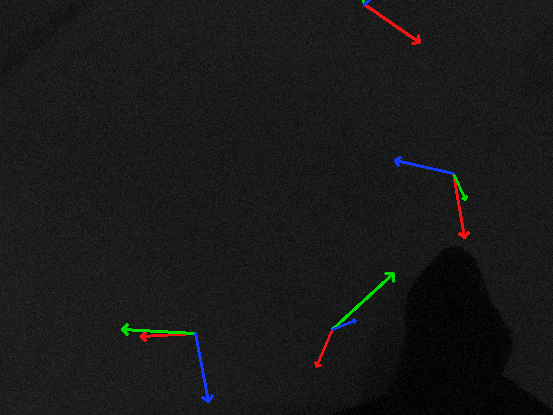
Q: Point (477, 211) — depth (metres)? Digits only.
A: 0.255
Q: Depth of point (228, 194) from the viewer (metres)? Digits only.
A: 0.266
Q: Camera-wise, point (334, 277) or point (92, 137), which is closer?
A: point (334, 277)
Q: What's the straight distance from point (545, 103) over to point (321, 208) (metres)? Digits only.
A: 0.141
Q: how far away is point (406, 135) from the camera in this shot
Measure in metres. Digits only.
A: 0.282
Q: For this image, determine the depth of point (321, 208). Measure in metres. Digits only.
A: 0.259
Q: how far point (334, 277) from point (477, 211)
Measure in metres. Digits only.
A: 0.078
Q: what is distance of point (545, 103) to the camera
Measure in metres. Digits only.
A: 0.291
